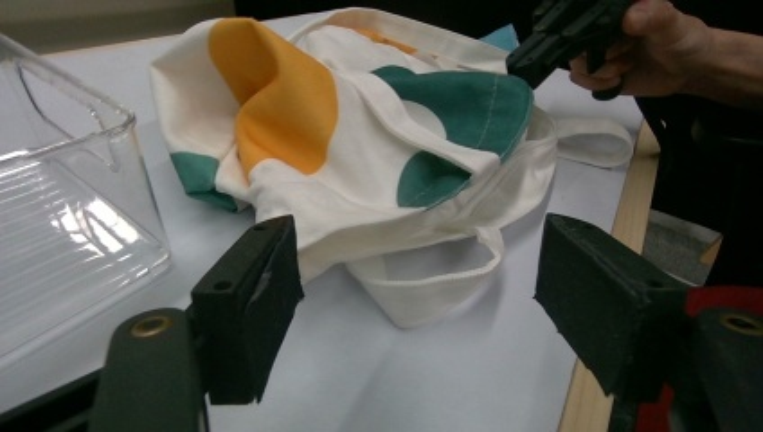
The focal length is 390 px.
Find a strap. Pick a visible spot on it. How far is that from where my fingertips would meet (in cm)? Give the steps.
Where the fingertips would meet: at (415, 242), depth ≈ 11.4 cm
Strap: at (414, 301), depth ≈ 18.5 cm
Forward = object depth - fingertip depth = 18.5 - 11.4 = 7.1 cm
Right of the fingertips ≈ 0.6 cm
Down from the fingertips ≈ 3.3 cm
Distance = √(forward² + right² + down²) = √(7.1² + 0.6² + 3.3²) = 7.9 cm
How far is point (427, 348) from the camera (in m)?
0.18
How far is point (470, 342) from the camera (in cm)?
18.7
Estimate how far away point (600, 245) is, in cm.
7.9
